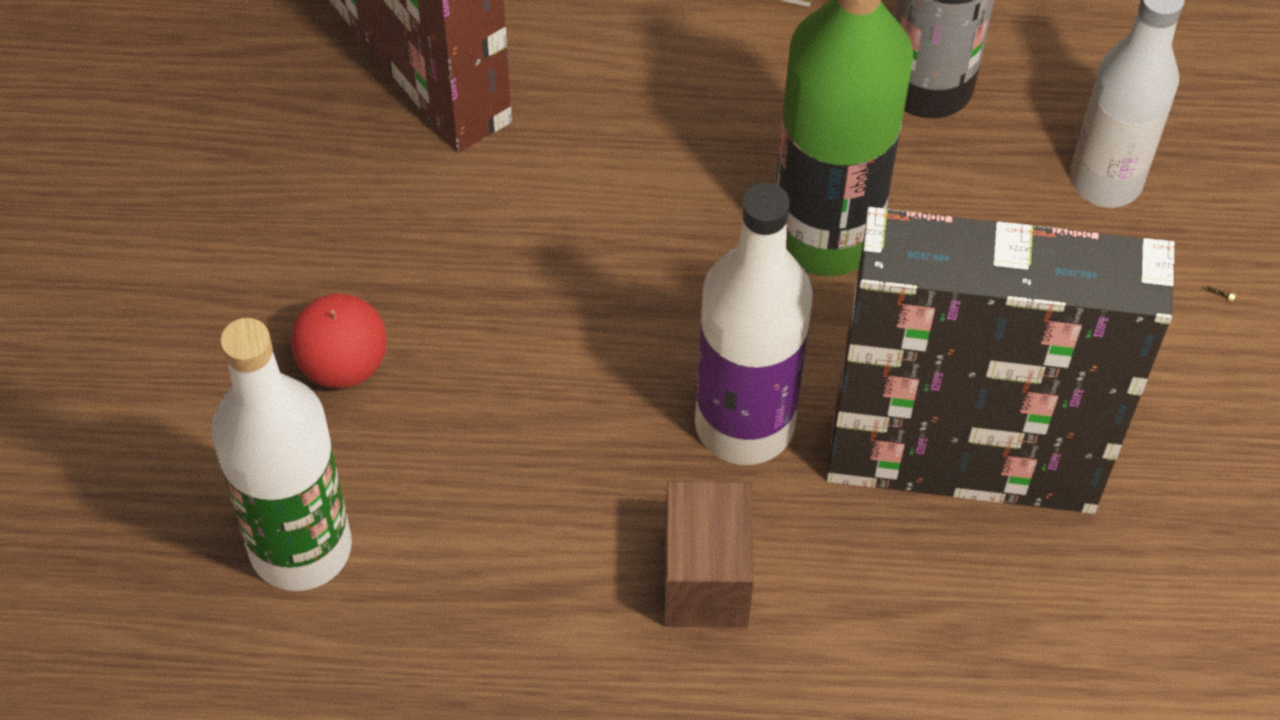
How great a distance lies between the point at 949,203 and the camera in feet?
6.343

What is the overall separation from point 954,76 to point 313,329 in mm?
549

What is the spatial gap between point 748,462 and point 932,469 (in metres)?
0.140

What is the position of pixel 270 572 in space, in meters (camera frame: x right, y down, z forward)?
(-0.266, 0.153, 1.742)

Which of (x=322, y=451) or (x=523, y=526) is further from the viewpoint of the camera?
(x=523, y=526)

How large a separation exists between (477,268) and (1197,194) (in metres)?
0.580

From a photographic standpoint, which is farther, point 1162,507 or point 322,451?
point 1162,507

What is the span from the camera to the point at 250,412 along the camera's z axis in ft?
5.146

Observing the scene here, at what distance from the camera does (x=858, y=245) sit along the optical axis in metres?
1.869

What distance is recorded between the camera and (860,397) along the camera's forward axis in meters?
1.691

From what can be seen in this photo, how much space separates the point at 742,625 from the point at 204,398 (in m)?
0.447

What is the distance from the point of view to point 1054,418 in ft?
5.514

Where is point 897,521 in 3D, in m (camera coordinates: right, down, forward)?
(0.191, 0.120, 1.793)

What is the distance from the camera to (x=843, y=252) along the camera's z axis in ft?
6.134

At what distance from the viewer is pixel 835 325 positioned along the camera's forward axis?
1.876m

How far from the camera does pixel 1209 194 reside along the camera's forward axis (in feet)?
6.364

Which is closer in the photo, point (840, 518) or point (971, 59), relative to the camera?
point (840, 518)

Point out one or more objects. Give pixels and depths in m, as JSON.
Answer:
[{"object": "bottle", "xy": [279, 466], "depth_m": 1.597}]
